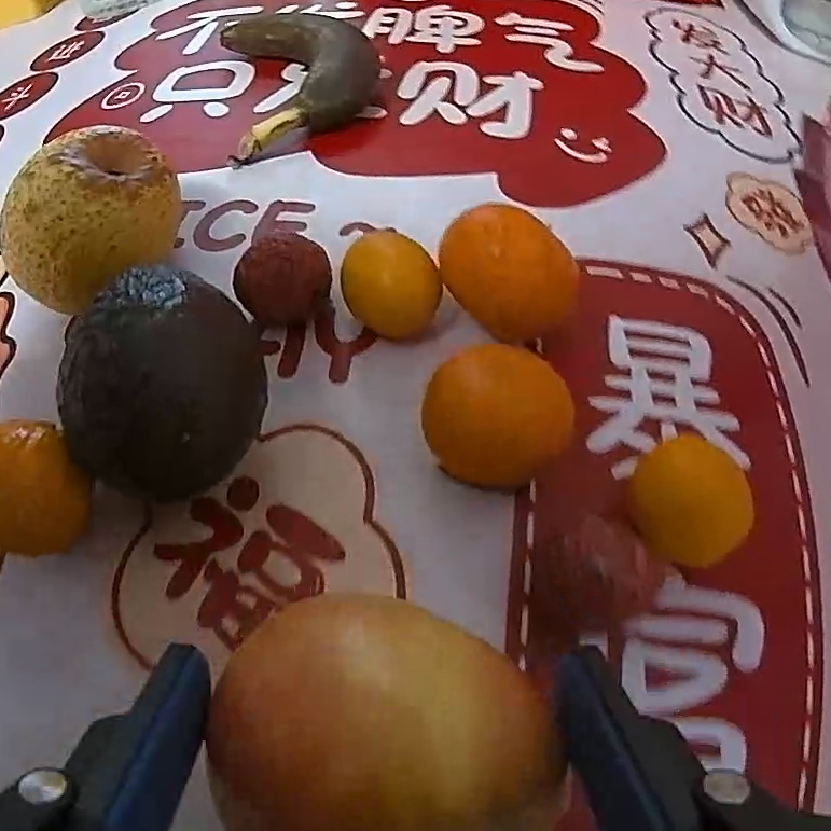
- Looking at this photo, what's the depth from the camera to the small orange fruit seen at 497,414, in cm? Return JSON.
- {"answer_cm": 16.1}
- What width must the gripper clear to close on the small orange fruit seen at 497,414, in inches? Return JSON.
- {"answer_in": 1.5}
